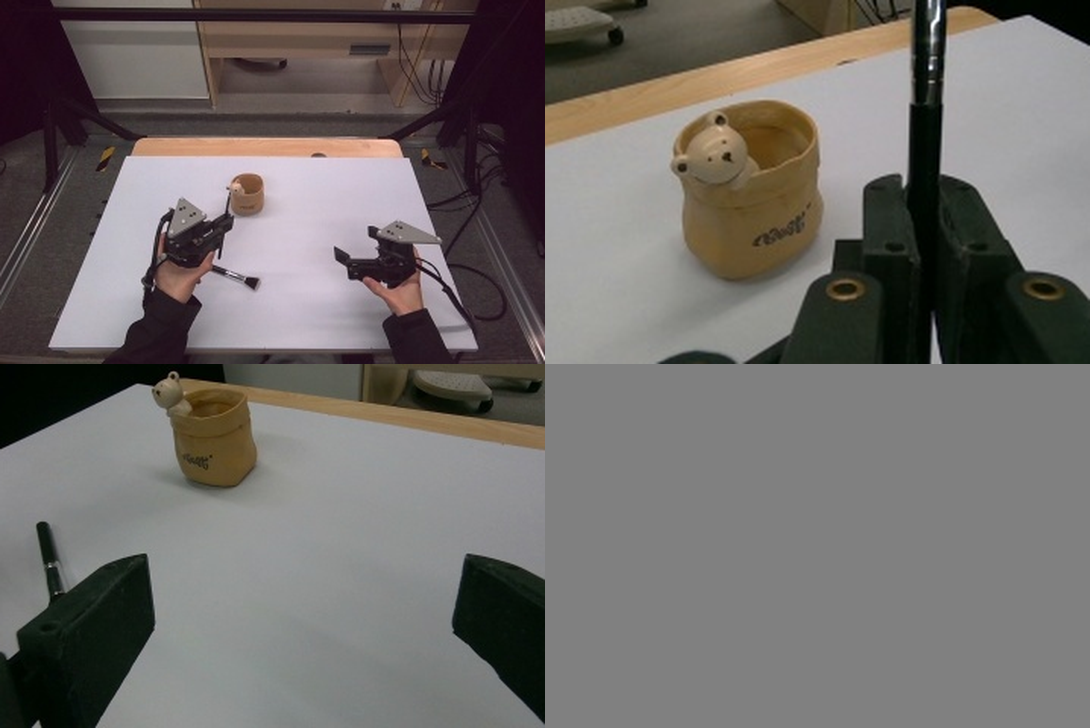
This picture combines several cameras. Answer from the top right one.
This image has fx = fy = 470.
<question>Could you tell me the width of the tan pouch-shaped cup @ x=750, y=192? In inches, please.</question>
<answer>2.8</answer>
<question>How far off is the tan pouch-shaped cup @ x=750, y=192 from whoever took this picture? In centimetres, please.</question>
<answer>23.8</answer>
